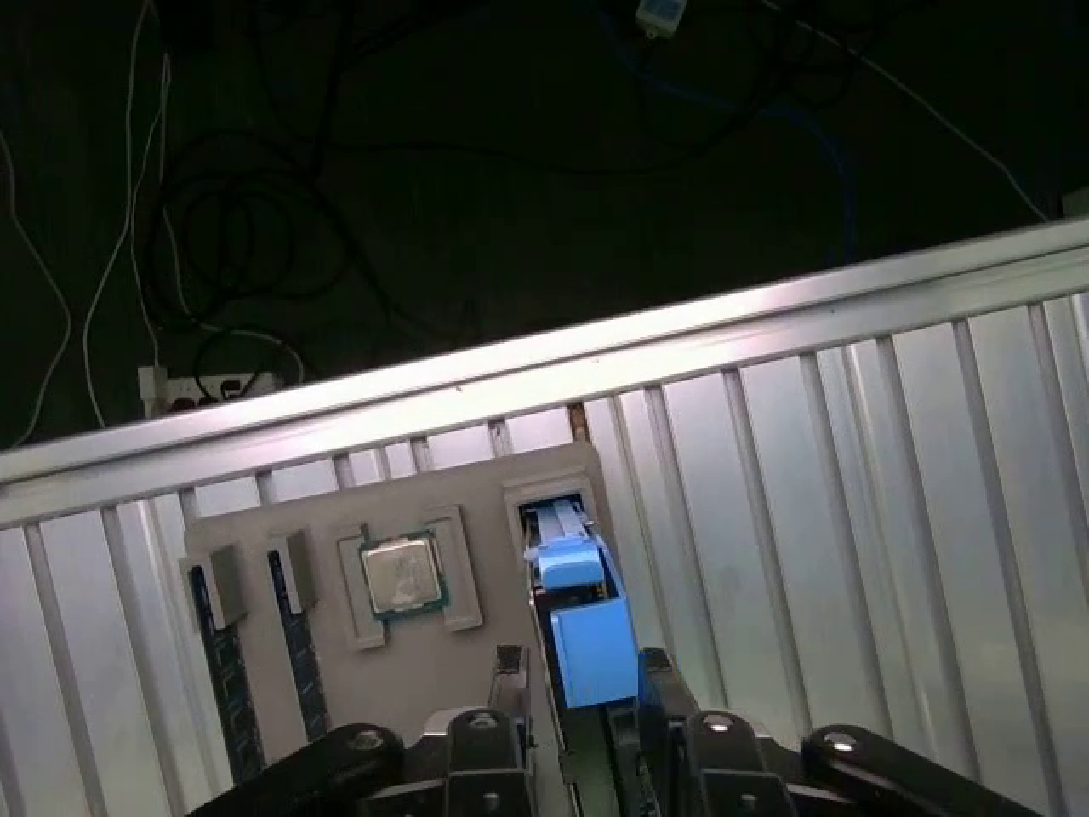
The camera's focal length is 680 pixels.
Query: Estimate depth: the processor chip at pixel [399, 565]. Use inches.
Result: 12.4 inches
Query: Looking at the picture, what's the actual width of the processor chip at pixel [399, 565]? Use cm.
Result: 3.4 centimeters
